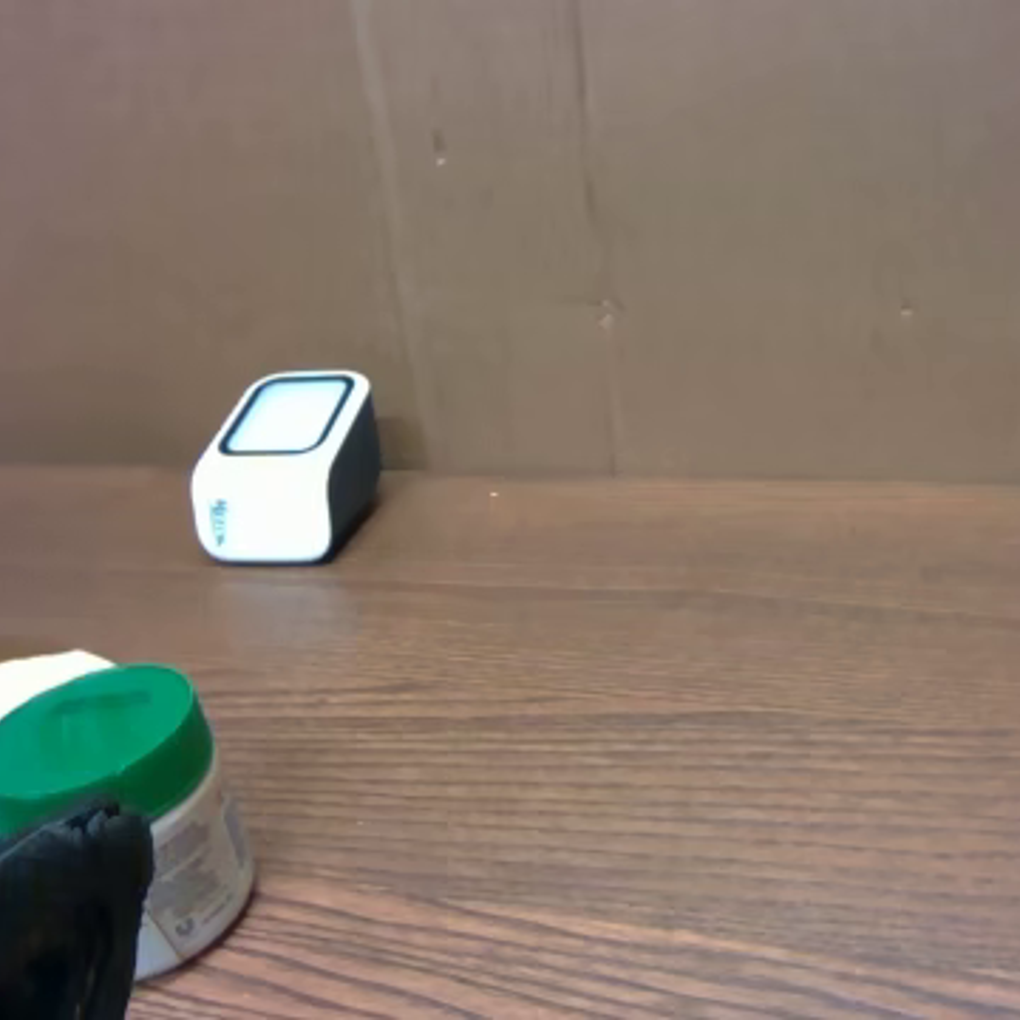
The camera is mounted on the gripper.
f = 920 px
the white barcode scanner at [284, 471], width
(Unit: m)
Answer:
About 0.111 m.
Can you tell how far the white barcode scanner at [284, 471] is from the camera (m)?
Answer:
About 0.549 m.
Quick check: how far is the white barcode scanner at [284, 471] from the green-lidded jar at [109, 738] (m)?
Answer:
About 0.282 m.
